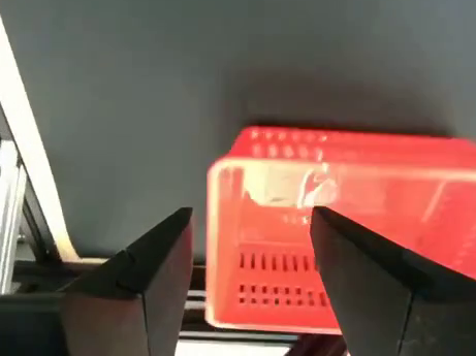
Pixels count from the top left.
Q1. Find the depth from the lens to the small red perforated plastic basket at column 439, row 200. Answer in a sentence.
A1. The small red perforated plastic basket at column 439, row 200 is at a depth of 19.9 cm.

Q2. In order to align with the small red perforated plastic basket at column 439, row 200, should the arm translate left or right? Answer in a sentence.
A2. With the gripper as reference, the small red perforated plastic basket at column 439, row 200 sits to the right.

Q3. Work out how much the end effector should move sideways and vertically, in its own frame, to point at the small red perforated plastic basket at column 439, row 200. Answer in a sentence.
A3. The sideways and vertical offset from the gripper's axis to the small red perforated plastic basket at column 439, row 200 is 11.4 cm to the right and 3.1 cm down.

